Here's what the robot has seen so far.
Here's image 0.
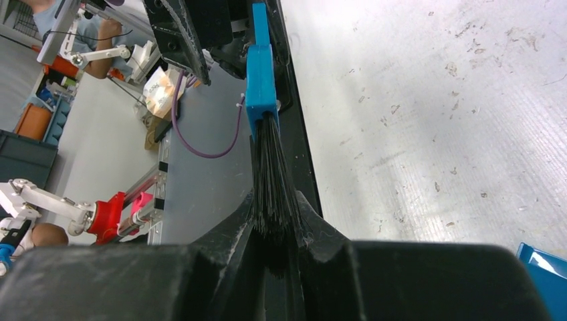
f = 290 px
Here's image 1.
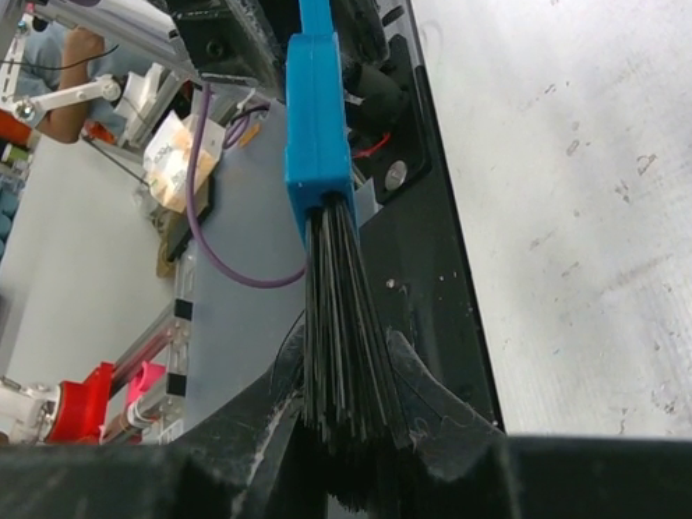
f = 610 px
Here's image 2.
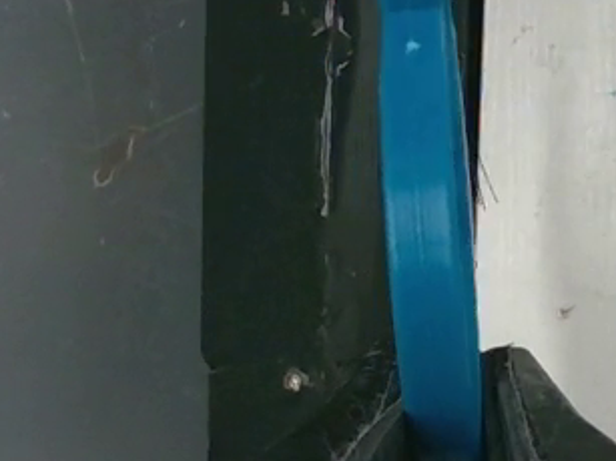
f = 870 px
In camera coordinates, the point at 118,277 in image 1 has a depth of two hundred eighty-six centimetres.
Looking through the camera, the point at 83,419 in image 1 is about one hundred four centimetres away.
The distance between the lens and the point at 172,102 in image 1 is one hundred fifty-four centimetres.
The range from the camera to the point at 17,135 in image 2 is fifty centimetres.
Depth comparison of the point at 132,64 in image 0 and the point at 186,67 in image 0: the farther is the point at 132,64 in image 0.
